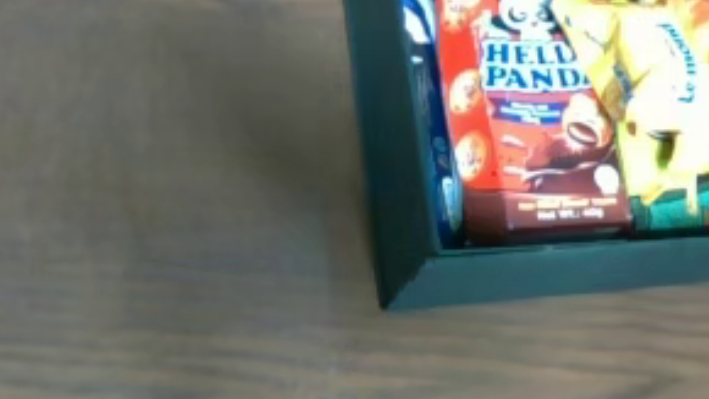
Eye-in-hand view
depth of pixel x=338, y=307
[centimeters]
It's 34.8 cm away.
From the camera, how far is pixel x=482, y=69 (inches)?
It's about 13.8 in away.
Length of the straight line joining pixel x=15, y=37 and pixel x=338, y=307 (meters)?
I'd say 0.185 m.
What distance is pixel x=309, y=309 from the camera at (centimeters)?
Maybe 34.6 cm.
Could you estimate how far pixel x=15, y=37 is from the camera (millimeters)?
370 mm, roughly.
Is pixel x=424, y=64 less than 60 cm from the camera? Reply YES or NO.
YES
